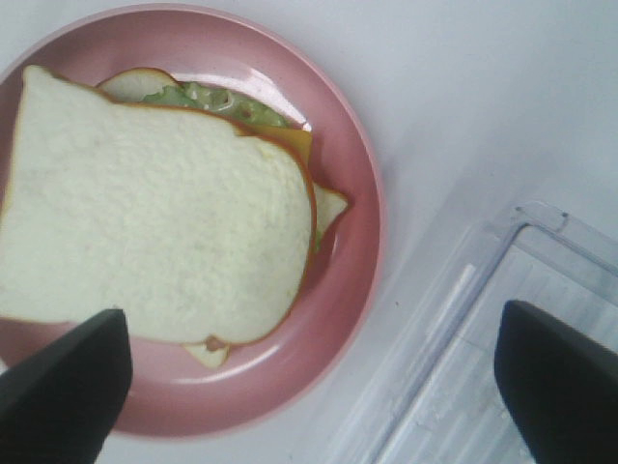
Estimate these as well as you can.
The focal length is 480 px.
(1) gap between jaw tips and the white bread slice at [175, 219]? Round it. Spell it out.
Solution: Eleven centimetres.
